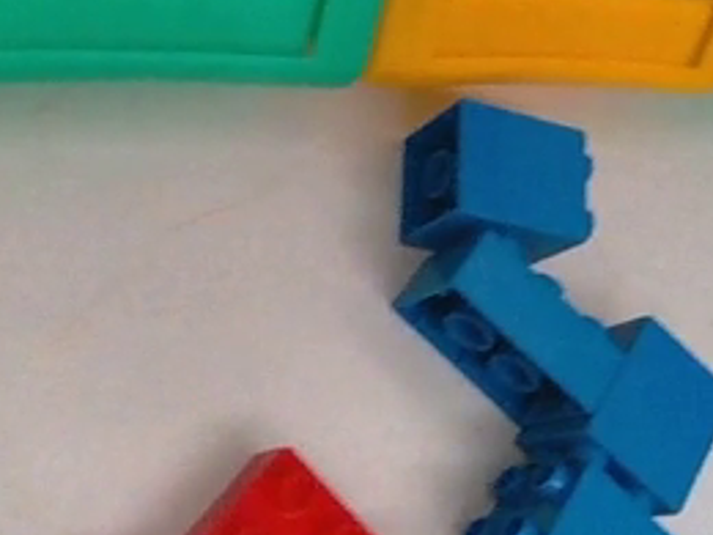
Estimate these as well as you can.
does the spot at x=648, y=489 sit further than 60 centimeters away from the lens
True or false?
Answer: false
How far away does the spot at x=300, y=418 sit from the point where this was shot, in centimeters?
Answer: roughly 27.2 centimeters
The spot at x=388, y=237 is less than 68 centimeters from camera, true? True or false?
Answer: true
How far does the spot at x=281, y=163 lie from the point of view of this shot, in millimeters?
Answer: roughly 287 millimeters
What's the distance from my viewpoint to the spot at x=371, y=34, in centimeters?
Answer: roughly 26.0 centimeters
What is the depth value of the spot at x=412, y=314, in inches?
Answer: roughly 11.4 inches
